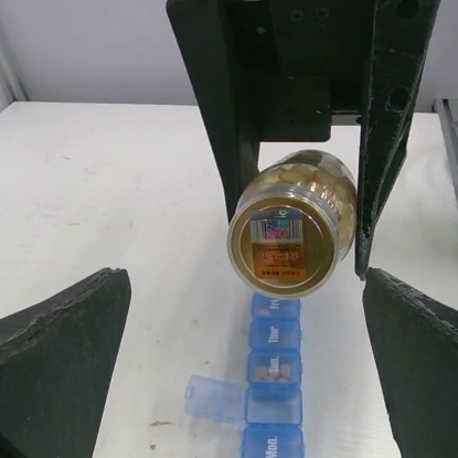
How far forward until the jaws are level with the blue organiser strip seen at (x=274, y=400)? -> About 0.6in.
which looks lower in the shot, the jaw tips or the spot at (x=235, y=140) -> The jaw tips.
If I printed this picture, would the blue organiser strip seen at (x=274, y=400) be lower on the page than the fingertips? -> Yes.
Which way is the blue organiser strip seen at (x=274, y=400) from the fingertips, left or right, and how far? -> Right 0.8in.
